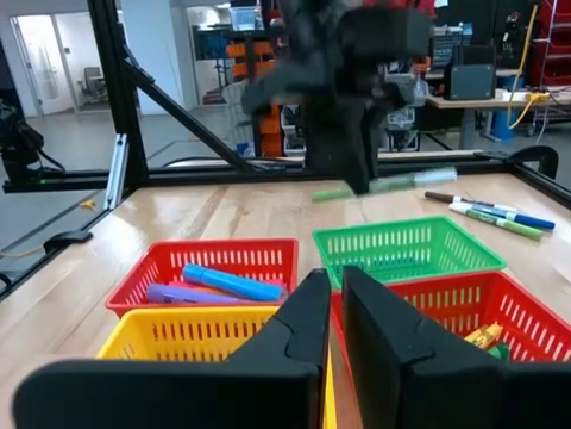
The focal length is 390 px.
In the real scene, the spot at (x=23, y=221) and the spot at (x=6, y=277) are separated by 323.0 centimeters, point to point.
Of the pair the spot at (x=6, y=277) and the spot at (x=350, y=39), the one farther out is the spot at (x=6, y=277).
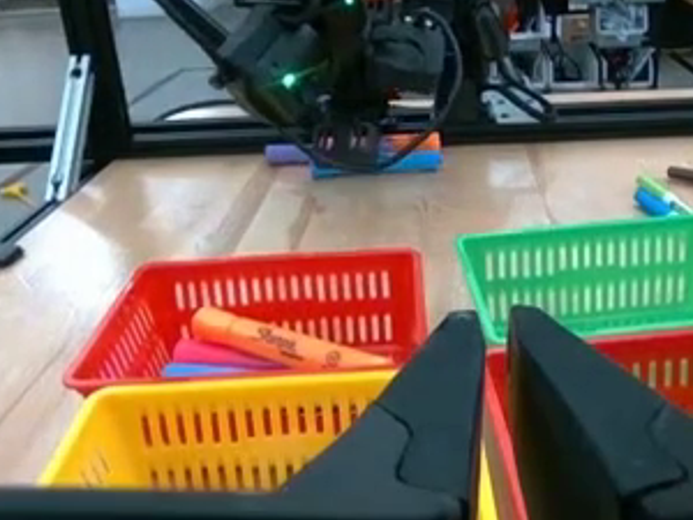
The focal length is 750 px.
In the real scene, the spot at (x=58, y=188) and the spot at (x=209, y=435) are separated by 44.9 centimeters, point to point.
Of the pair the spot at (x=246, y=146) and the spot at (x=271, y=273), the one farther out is the spot at (x=246, y=146).
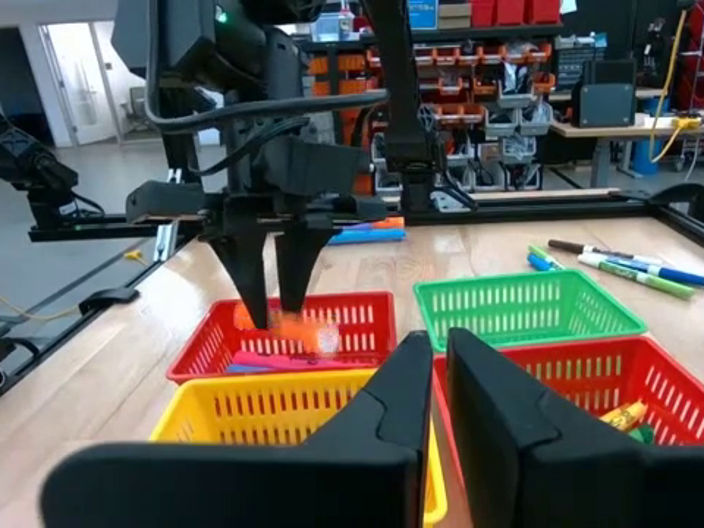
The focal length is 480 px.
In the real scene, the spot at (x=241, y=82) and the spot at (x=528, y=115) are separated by 202.0 centimeters, point to point.
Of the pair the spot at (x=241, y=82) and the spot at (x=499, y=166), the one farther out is the spot at (x=499, y=166).
